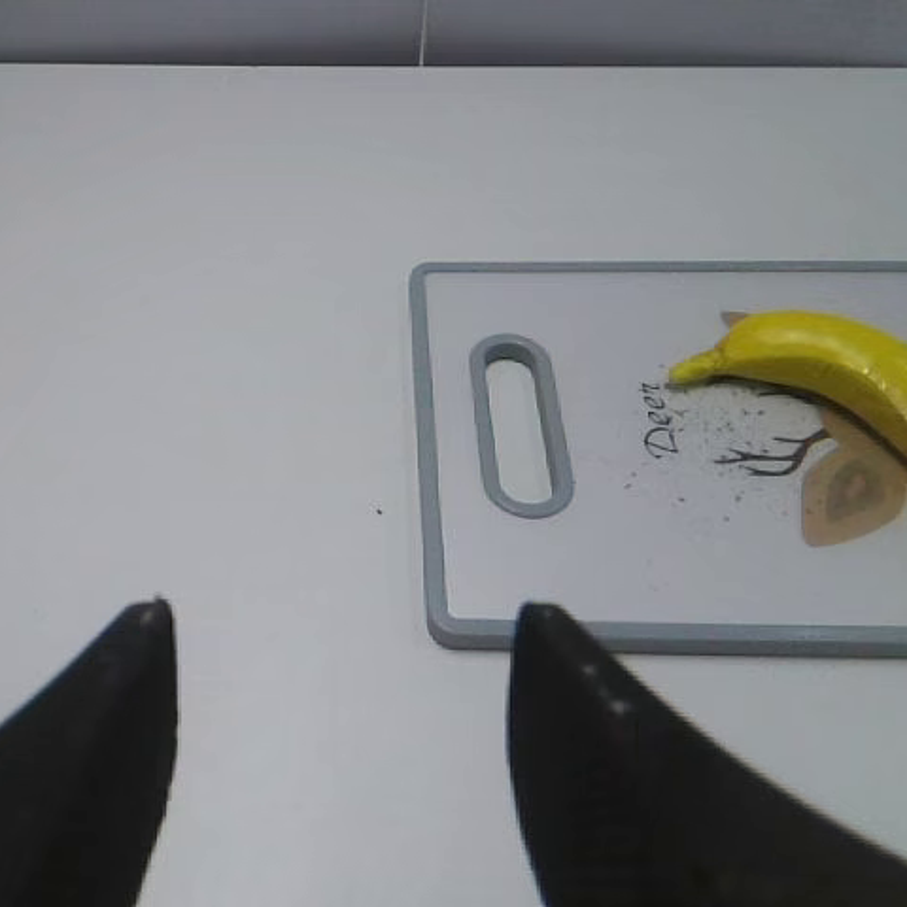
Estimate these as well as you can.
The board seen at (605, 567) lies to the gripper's right.
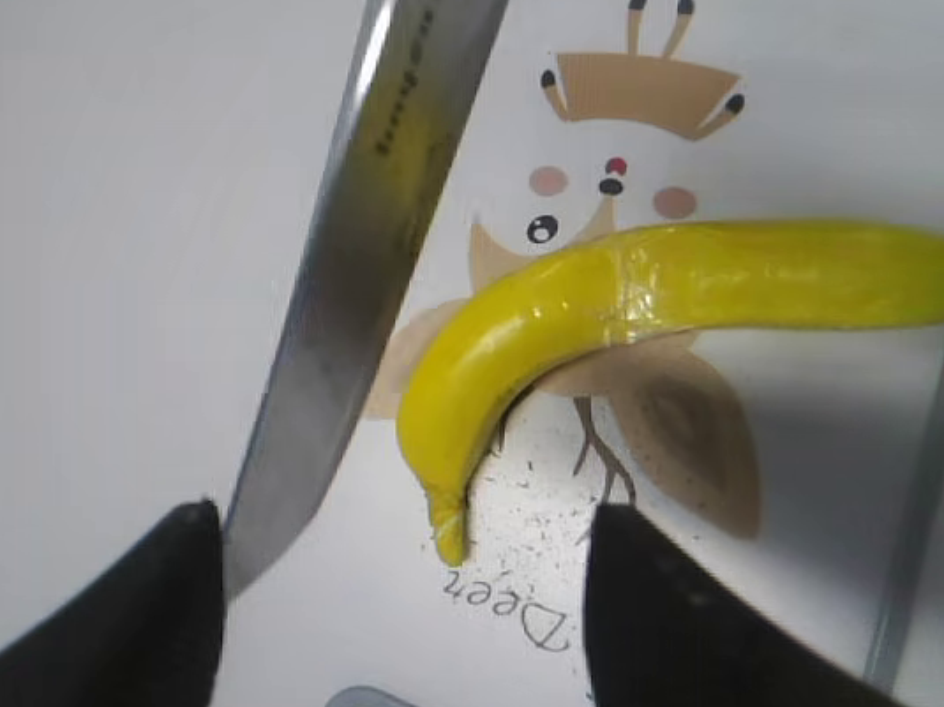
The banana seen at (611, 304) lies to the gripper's right.
